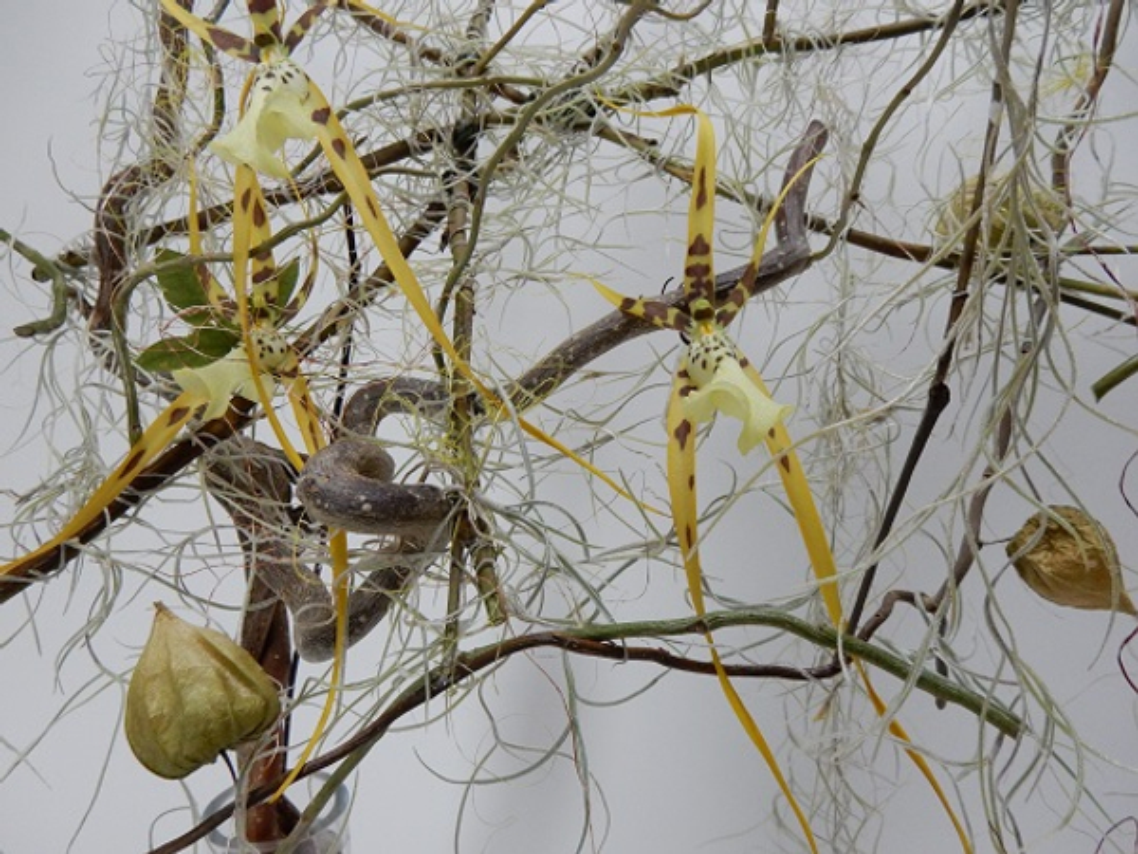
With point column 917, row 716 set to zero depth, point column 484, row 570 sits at -22 centimeters.
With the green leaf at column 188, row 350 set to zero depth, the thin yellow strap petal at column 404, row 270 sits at -9 centimeters.
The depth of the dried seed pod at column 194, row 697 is 57 centimeters.
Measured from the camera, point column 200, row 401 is 60 centimeters away.
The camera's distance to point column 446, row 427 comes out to 62 centimeters.
